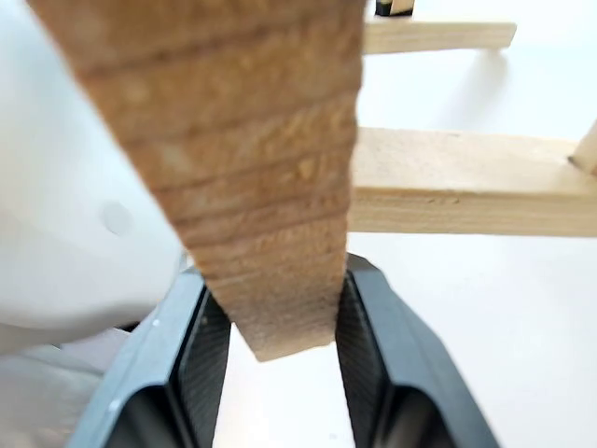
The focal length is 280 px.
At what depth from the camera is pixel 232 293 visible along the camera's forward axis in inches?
2.59

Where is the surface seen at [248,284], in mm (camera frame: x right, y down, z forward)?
(-9, 10, 64)

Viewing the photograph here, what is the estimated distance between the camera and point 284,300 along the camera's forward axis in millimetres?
71

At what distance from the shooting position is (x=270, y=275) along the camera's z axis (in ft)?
0.209

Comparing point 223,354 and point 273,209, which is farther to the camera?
point 223,354

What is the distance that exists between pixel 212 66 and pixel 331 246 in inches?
1.53

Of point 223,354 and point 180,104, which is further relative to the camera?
point 223,354

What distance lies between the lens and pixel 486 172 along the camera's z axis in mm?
85

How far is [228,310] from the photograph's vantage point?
0.232 ft

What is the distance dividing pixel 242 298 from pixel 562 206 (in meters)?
0.100

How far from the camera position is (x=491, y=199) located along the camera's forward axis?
8.2 cm

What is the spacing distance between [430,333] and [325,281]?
0.98 inches

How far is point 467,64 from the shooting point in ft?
0.781

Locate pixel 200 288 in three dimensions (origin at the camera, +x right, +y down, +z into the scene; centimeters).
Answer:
(-2.1, 1.1, 6.8)

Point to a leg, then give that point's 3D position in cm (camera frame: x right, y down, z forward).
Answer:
(466, 182), at (5.2, -1.7, 8.2)

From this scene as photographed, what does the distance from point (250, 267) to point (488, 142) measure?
3.53 inches

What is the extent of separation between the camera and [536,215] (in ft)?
0.292
